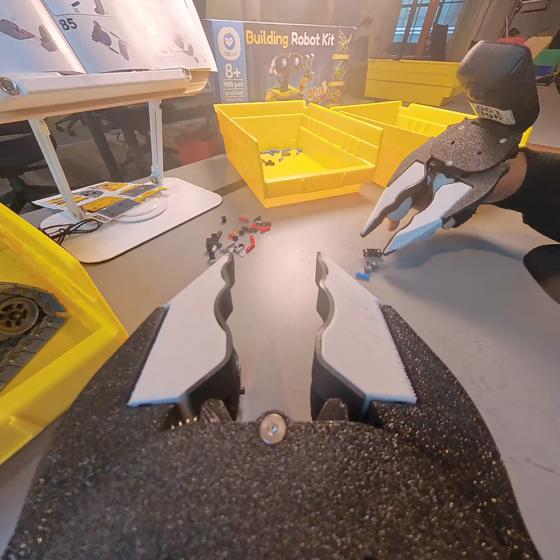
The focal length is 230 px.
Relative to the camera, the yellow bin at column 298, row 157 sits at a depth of 56 centimeters.
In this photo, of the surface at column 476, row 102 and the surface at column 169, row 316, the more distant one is the surface at column 476, row 102.
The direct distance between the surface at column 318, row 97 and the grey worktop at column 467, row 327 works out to 61 centimeters.
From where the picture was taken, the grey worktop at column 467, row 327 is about 23 centimeters away.
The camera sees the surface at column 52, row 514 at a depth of 4 centimeters.
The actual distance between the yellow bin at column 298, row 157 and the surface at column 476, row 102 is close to 39 centimeters.
